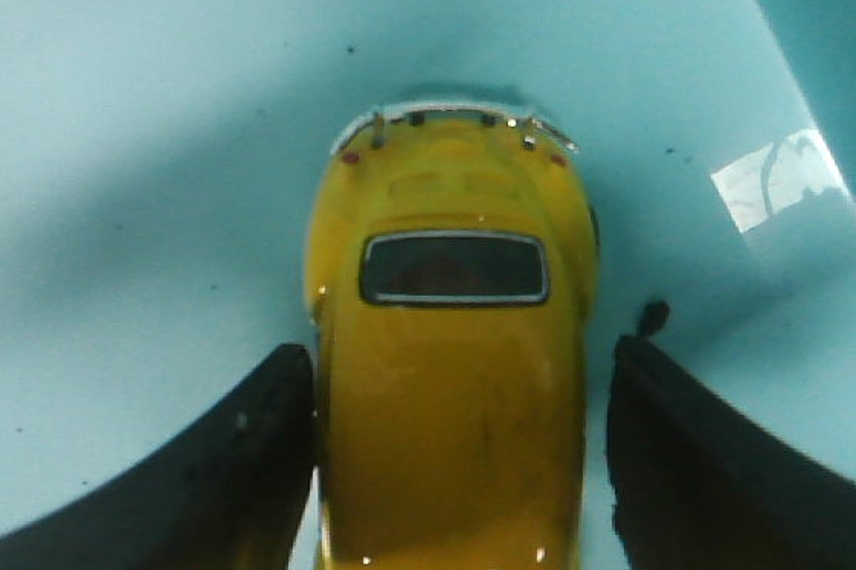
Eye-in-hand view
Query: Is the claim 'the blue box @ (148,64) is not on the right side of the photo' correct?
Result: yes
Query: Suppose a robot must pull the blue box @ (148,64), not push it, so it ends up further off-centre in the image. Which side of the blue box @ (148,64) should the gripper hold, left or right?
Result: left
